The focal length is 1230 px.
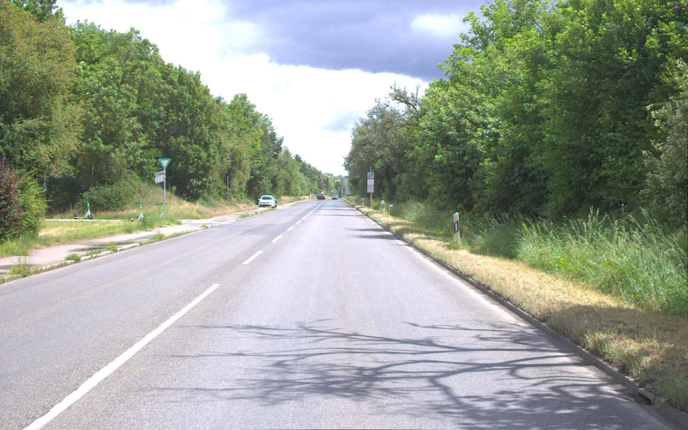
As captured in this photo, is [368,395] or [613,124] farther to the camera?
[613,124]

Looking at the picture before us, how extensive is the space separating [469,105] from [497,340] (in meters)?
31.0

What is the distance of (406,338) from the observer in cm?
1330

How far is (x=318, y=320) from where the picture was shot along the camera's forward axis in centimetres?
1493

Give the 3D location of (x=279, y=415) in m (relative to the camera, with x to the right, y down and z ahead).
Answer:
(-0.43, 1.42, 8.58)

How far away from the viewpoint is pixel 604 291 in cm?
1882

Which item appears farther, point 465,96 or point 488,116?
point 465,96

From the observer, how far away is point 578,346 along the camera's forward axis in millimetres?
12154

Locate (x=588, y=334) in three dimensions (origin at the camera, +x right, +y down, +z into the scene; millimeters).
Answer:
(2421, 1206, 12064)

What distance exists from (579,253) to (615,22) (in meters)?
8.11

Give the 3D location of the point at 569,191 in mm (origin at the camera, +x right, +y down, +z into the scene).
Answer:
(6499, -555, 35067)

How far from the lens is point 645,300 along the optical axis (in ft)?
55.1

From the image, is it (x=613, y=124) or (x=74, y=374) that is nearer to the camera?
(x=74, y=374)

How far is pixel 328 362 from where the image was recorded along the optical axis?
11185 millimetres

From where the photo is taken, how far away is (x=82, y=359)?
455 inches

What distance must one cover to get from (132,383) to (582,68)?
23.4m

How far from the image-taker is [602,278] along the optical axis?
1927 centimetres

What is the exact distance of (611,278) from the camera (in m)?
19.1

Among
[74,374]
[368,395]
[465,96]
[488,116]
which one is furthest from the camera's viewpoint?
[465,96]

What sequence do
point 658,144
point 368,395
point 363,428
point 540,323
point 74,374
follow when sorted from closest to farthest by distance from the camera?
point 363,428 < point 368,395 < point 74,374 < point 540,323 < point 658,144

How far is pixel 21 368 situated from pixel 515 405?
15.0 feet

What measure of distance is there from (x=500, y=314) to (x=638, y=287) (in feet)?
10.1

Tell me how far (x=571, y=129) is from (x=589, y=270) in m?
10.4
